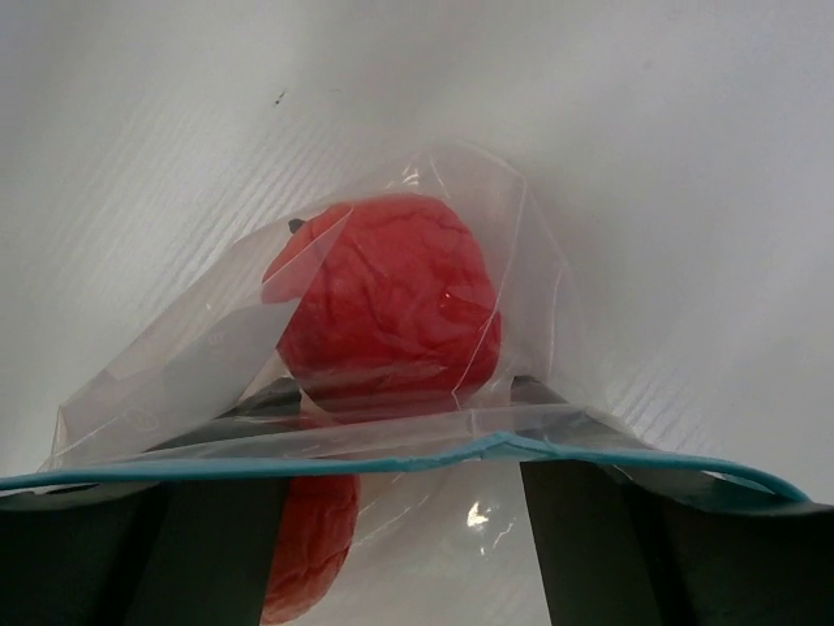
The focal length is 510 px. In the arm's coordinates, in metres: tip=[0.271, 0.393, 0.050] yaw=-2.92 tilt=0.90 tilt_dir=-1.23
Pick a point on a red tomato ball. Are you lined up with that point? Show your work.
Red tomato ball: at (392, 307)
Where the gripper would land if lowered straight down: (404, 386)
Gap right in the picture ≈ 0.003 m
Gap up in the picture ≈ 0.022 m
Picture right, in the arm's axes = (cos(yaw), sin(yaw)) = (cos(-2.92), sin(-2.92)) = (-0.976, -0.220)
Picture up, in the arm's axes = (-sin(yaw), cos(yaw)) = (0.220, -0.976)
Move = gap right × picture right + gap up × picture up = 0.003 × (-0.976, -0.220) + 0.022 × (0.220, -0.976) = (0.002, -0.022) m
Goal = tip + move = (0.271, 0.393) + (0.002, -0.022) = (0.273, 0.371) m
Distance to move = √(0.002² + (-0.022)²) = 0.022 m
Lined up (within 0.02 m)? 0.022 ≥ 0.02, so no
